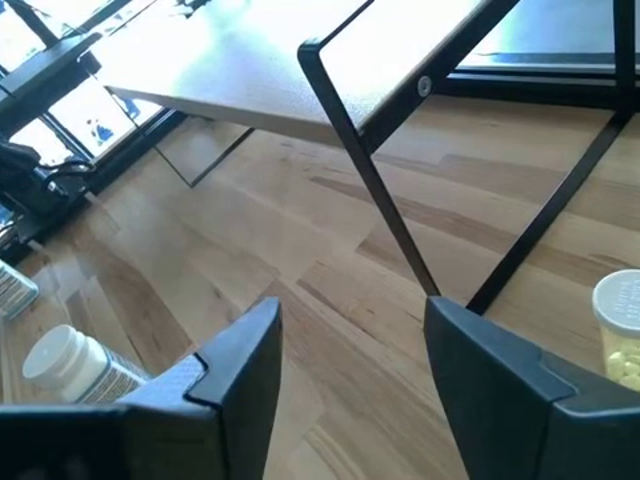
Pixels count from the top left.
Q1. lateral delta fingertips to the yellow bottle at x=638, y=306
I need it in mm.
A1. 107mm to the right

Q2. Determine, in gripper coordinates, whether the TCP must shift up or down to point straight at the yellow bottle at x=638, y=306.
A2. down

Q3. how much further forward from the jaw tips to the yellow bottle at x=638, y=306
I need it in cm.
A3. 4.4cm

